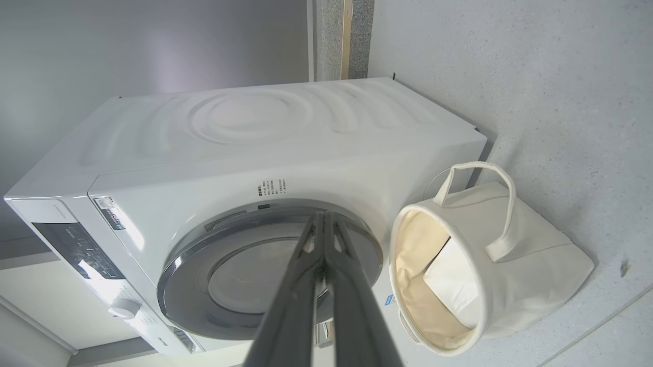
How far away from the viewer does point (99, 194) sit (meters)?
0.360 meters

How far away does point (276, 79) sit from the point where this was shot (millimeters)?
1198 millimeters

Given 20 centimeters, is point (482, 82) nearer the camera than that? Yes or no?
no

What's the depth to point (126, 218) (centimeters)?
39.9 centimeters

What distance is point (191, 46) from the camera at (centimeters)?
103.2 centimeters

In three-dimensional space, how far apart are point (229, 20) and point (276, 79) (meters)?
0.300 meters

